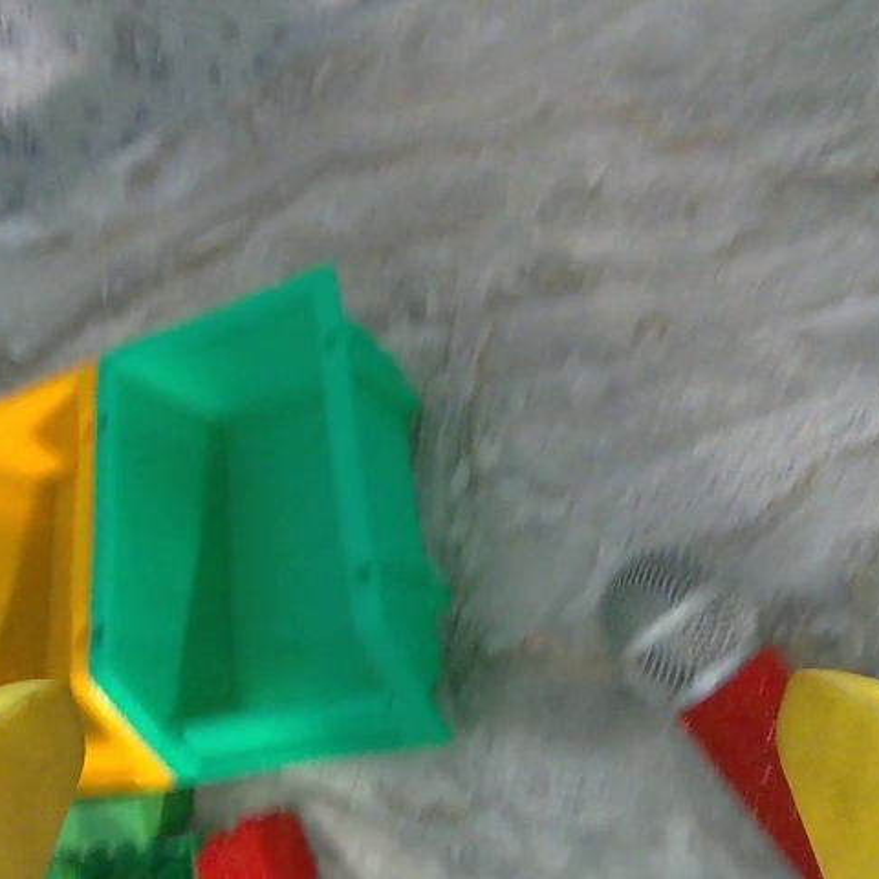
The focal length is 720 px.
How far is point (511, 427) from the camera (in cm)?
31.4
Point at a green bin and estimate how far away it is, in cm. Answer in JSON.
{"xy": [248, 531], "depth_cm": 34.9}
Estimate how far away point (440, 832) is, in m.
0.28
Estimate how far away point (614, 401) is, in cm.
29.9
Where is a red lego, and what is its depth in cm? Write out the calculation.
Position in the image: (257, 850)
Edges: (204, 846), (308, 846)
Size in pixels = 308 − 204 = 104 px
Actual size ≈ 4.1 cm
Depth = focal length × actual size / size in pixels = 720 × 4.1 / 104 = 28.4 cm
